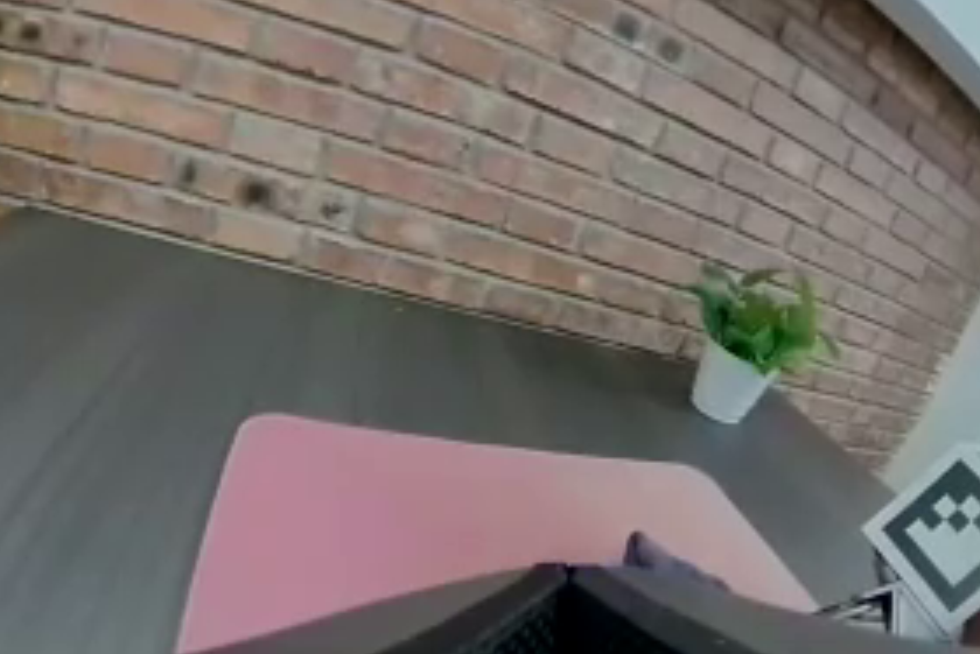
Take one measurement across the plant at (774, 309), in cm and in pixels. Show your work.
True span ≈ 15.0 cm
Edges: (711, 334), (813, 295)
Apparent span = √((813 − 711)² + (334 − 295)²) = 109 px
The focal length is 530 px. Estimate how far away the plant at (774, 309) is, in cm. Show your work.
Depth = focal length × true span / apparent span = 530 × 15.0 / 109 = 72.9 cm
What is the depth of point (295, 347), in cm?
47.8
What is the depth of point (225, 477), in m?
0.297
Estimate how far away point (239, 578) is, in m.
0.238
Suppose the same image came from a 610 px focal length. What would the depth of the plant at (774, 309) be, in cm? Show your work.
Depth = focal length × true span / apparent span = 610 × 15.0 / 109 = 83.9 cm
